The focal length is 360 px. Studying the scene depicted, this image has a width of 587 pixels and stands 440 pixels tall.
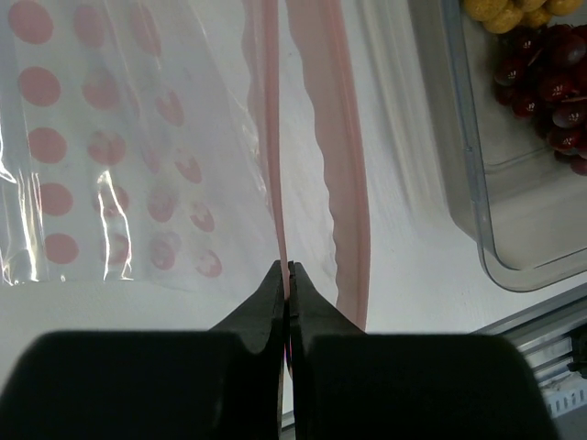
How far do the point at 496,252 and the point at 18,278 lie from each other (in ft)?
1.154

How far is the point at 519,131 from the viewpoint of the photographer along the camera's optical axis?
0.313 m

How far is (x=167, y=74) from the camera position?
251 millimetres

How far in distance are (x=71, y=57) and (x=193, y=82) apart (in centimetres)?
7.9

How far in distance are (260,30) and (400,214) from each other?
0.187 metres

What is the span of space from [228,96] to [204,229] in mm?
103

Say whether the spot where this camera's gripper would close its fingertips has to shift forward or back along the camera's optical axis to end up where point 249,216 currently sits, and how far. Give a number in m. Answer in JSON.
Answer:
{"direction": "forward", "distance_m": 0.138}

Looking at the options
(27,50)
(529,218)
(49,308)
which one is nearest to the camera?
(27,50)

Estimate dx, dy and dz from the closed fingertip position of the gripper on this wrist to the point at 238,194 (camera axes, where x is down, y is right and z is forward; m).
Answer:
(-0.042, -0.042, 0.130)

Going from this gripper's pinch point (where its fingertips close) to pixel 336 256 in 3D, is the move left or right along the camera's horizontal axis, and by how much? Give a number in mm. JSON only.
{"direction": "right", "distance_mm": 39}

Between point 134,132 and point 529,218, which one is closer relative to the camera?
point 134,132

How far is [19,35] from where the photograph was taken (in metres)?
0.230

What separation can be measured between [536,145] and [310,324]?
33.4 centimetres

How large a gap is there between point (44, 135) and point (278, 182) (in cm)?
17.0

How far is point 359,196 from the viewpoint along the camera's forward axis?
1.003ft

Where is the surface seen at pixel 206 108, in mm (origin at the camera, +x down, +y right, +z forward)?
(-84, -65, 261)

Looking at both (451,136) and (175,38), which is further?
(451,136)

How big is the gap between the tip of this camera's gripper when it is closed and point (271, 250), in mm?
152

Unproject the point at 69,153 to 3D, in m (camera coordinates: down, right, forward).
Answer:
(-0.050, -0.162, 0.255)

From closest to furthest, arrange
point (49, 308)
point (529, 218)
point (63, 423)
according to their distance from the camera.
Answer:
1. point (63, 423)
2. point (49, 308)
3. point (529, 218)

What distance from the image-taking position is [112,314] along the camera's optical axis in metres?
0.297

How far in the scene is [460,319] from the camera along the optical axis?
0.367 metres

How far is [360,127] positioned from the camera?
290 mm

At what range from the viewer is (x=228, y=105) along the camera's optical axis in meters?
0.263

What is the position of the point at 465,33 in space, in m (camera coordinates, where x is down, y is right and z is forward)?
(-0.150, 0.135, 0.280)

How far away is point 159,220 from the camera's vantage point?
0.277 m
